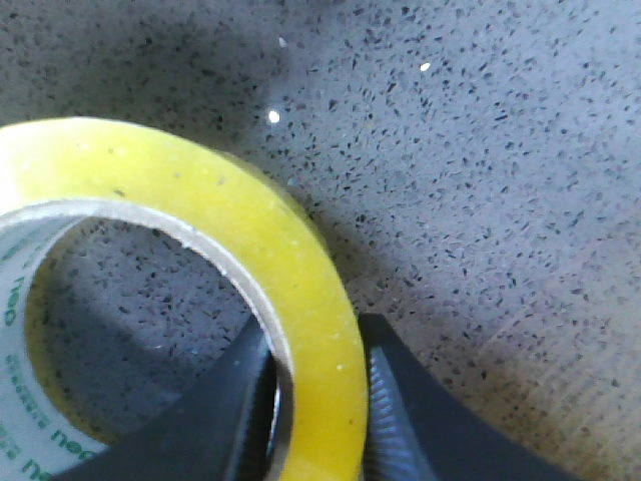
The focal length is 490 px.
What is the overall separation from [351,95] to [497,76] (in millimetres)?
47

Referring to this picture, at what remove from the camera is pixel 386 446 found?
0.062 meters

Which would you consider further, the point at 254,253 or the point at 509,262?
the point at 509,262

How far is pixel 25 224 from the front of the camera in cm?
9.2

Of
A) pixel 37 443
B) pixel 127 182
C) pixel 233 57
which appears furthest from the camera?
pixel 233 57

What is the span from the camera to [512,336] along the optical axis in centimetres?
16.3

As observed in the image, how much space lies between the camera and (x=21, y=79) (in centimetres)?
15.0

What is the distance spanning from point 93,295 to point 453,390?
0.388 ft

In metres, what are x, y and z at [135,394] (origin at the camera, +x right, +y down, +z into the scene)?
(-0.056, 0.051, 0.155)

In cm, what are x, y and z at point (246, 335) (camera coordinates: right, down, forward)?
(-1.5, 2.2, 10.3)

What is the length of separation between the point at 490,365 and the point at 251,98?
11.5 centimetres

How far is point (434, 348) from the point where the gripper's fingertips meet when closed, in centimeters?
5.8

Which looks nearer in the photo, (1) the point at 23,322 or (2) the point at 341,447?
(2) the point at 341,447

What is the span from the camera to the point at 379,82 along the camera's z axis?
15.5 centimetres

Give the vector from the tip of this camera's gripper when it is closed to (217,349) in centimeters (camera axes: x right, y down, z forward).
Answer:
(-3.4, 0.6, 3.9)

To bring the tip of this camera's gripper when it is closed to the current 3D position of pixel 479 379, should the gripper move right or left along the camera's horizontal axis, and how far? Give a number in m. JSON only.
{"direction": "right", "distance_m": 0.050}

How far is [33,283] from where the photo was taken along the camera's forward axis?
0.488ft

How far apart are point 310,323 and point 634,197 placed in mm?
132

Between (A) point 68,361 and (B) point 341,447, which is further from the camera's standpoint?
(A) point 68,361

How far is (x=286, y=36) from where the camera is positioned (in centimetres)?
15.3

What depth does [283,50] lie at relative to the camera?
0.153 meters

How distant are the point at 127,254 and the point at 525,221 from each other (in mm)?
126

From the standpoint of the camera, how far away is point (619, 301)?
163 mm

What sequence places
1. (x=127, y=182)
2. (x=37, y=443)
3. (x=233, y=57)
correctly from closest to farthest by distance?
(x=127, y=182) < (x=37, y=443) < (x=233, y=57)

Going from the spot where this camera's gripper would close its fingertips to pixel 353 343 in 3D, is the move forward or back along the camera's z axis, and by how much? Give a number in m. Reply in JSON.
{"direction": "back", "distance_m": 0.024}

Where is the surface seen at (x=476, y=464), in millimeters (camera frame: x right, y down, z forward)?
(18, 27, 56)

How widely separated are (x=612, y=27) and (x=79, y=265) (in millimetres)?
183
